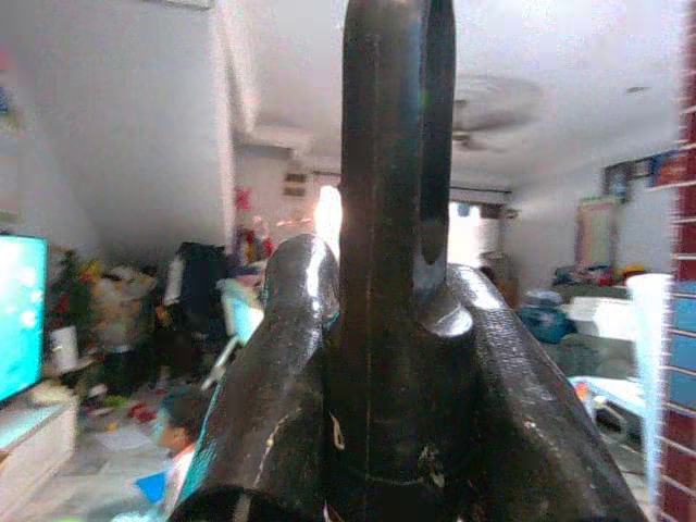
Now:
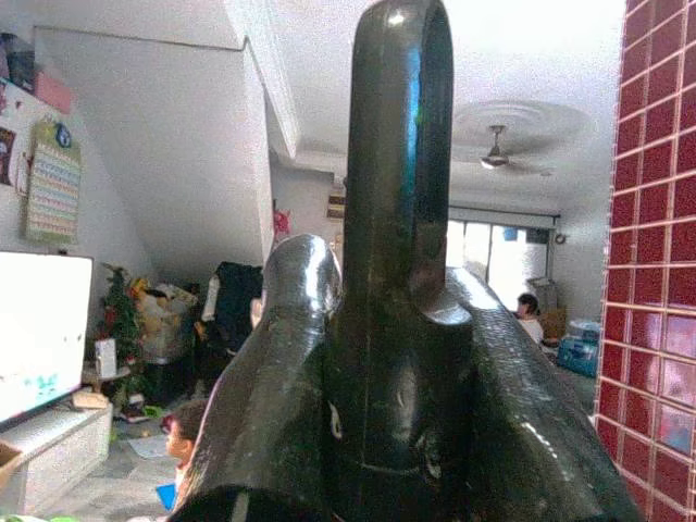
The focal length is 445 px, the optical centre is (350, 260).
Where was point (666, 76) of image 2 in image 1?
out of view
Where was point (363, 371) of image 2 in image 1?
on the gripper
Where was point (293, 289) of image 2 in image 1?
on the gripper
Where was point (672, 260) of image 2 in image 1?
out of view
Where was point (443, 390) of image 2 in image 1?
on the gripper
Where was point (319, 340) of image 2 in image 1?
on the gripper
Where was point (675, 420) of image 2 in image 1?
out of view
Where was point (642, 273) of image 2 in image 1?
out of view
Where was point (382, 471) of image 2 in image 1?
on the gripper
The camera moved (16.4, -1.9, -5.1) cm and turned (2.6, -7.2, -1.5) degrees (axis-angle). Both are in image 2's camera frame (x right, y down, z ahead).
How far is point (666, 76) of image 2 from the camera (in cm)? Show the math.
In image 1: out of view, so can't triangulate
Depth by eye ≈ 50.8 cm
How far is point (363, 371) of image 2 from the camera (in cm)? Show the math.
In image 1: it moves with the camera, so can't triangulate
Depth by eye ≈ 5.9 cm
